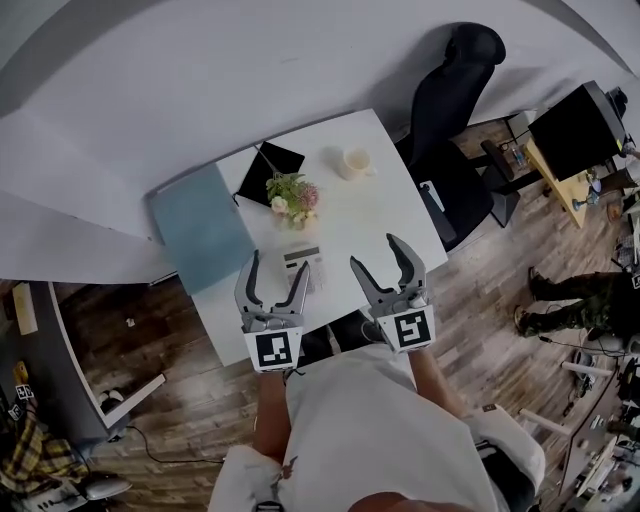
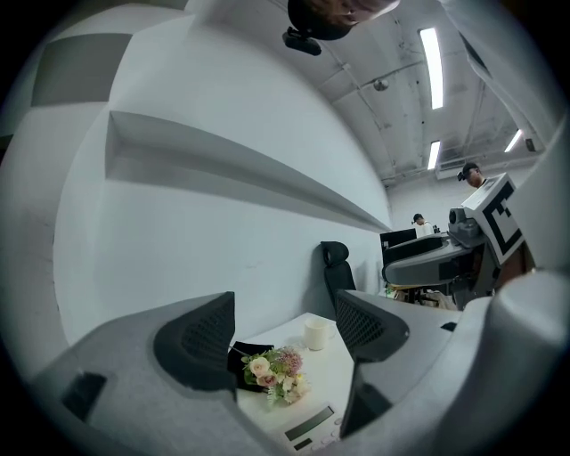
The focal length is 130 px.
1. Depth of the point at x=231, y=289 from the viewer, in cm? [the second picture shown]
Close to 48.3 centimetres.
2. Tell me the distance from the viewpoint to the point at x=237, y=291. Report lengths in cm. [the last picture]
Somewhere near 49.7 centimetres.
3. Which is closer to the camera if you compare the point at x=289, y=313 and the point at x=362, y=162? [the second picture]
Closer: the point at x=289, y=313
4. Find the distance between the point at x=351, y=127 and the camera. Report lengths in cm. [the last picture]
The depth is 203.8 centimetres.
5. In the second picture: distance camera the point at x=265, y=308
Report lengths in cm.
Roughly 56.4 centimetres.
